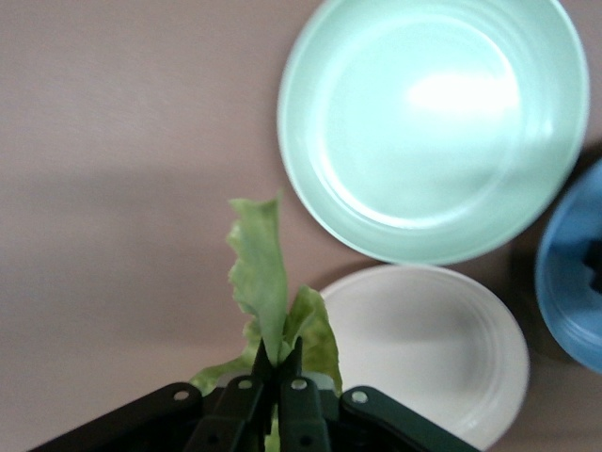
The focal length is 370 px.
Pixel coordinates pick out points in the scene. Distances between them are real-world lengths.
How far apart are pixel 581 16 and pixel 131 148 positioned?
327mm

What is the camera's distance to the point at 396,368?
1.012 feet

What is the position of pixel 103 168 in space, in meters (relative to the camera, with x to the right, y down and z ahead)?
(-0.156, -0.048, 0.283)

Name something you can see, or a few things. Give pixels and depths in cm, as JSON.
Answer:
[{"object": "lettuce", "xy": [259, 273], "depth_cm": 13.9}, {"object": "bare beige plate", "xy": [443, 348], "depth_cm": 30.2}]

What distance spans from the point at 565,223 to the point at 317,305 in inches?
8.56

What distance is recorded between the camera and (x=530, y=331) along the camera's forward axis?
0.299m

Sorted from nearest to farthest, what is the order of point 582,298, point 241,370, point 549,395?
point 241,370, point 582,298, point 549,395

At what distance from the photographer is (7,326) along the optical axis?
1.066 ft

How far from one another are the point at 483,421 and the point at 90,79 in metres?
0.419

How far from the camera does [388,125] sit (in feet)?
0.847

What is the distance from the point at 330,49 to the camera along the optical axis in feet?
0.787

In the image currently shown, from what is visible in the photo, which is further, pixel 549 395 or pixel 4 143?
pixel 549 395

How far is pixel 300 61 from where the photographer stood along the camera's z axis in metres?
0.235

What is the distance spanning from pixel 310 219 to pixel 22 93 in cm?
23.7

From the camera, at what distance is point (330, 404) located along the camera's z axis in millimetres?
116

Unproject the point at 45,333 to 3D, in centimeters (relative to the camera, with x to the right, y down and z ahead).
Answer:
(-23.2, 9.3, 32.5)

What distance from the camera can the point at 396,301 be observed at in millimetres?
292

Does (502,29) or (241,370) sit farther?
(502,29)
